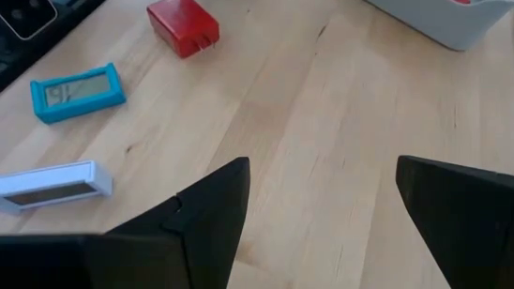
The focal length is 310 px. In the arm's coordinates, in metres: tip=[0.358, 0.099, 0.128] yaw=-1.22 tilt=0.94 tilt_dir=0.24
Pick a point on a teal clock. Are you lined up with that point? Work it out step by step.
Teal clock: pixel (68, 97)
Spot straight below the gripper: (286, 247)
Offset right in the picture: about -0.184 m
Offset up in the picture: about 0.107 m
Picture right, in the arm's axes = (cos(yaw), sin(yaw)) = (cos(-1.22), sin(-1.22)) = (0.344, -0.939)
Picture up, in the arm's axes = (-sin(yaw), cos(yaw)) = (0.939, 0.344)
Move = offset right * picture right + offset up * picture up = -0.184 * (0.344, -0.939) + 0.107 * (0.939, 0.344) = (0.037, 0.210) m
Goal = tip + move = (0.358, 0.099) + (0.037, 0.210) = (0.395, 0.309) m
Length of the move = sqrt(0.037^2 + 0.210^2) = 0.213 m
Lined up (within 0.02 m)? 0.213 >= 0.02, so no
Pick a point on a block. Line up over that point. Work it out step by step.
Block: pixel (184, 24)
Spot straight below the gripper: (286, 247)
Offset right in the picture: about -0.105 m
Offset up in the picture: about 0.190 m
Picture right, in the arm's axes = (cos(yaw), sin(yaw)) = (cos(-1.22), sin(-1.22)) = (0.344, -0.939)
Picture up, in the arm's axes = (-sin(yaw), cos(yaw)) = (0.939, 0.344)
Move = offset right * picture right + offset up * picture up = -0.105 * (0.344, -0.939) + 0.190 * (0.939, 0.344) = (0.142, 0.164) m
Goal = tip + move = (0.358, 0.099) + (0.142, 0.164) = (0.500, 0.263) m
Length of the move = sqrt(0.142^2 + 0.164^2) = 0.217 m
Lined up already (within 0.02 m)? 0.217 >= 0.02, so no
